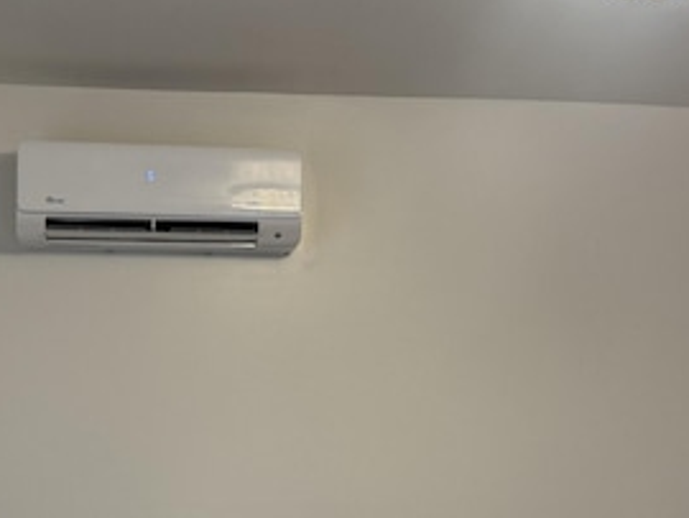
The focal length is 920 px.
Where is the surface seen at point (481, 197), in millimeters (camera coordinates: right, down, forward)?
(403, -177, 2871)

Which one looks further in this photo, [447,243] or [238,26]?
[447,243]

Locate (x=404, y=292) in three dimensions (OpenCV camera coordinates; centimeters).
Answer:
(17, 10, 279)

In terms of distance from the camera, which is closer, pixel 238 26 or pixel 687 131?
pixel 238 26

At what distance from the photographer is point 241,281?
2.70 metres

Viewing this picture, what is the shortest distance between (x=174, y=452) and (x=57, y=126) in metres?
1.01

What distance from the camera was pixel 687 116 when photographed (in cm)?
301

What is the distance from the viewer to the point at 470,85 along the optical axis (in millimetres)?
2741

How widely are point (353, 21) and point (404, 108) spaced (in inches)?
27.5

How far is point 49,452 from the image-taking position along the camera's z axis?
8.31 feet

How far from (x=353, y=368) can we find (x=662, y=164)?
1147mm

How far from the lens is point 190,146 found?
2.55 m

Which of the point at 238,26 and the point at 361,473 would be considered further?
the point at 361,473

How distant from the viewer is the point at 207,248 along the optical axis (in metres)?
2.62

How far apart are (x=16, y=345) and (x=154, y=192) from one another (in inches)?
23.9

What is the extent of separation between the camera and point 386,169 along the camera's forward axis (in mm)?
2827

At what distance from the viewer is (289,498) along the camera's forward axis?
2.66 metres

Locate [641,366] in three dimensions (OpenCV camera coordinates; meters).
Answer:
(0.90, 0.34, 2.91)

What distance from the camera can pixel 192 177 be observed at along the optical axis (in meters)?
2.50

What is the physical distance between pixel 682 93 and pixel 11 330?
2.06m

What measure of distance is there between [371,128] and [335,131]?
108 mm
